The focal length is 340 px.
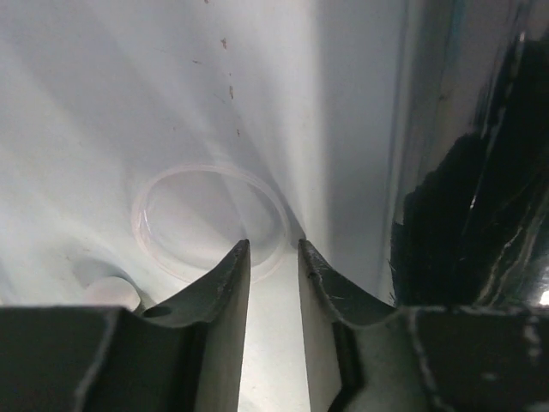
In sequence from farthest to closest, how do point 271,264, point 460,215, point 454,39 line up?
point 271,264, point 460,215, point 454,39

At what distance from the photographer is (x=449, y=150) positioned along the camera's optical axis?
0.107 meters

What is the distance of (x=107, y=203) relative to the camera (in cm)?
14.2

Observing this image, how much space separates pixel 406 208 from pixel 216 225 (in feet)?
0.256

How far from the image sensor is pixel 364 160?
12.4 cm

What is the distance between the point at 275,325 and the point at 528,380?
167 mm

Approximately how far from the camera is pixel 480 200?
11.2 cm

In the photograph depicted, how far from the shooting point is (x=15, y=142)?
4.97 inches

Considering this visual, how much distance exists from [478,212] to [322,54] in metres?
0.074

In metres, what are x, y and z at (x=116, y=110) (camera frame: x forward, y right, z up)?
(0.117, -0.057, 0.035)

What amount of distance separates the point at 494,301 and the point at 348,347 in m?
0.108

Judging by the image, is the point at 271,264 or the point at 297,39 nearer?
the point at 297,39

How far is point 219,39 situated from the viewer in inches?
4.03

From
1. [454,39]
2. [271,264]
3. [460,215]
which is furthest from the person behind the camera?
[271,264]

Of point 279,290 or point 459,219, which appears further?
point 279,290

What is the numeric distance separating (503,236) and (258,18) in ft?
0.354

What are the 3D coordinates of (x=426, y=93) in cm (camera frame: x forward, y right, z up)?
(10.0, 4.5, 3.5)

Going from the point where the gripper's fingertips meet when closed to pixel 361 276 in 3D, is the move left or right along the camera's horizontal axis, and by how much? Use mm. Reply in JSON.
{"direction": "right", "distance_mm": 42}

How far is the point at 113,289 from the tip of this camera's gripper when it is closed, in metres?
0.080

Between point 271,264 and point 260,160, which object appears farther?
point 271,264

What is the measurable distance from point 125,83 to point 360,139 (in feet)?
0.272

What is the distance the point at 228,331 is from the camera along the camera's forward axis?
8.2cm

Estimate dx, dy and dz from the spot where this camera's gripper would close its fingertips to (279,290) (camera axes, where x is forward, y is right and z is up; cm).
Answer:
(2.1, 0.3, -2.4)

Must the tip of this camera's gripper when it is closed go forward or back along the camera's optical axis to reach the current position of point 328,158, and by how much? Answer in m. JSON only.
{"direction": "back", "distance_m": 0.025}

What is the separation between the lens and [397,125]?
0.109m

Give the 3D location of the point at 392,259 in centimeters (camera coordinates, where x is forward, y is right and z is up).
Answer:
(14.8, 5.1, -2.3)

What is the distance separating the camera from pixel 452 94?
9.8 cm
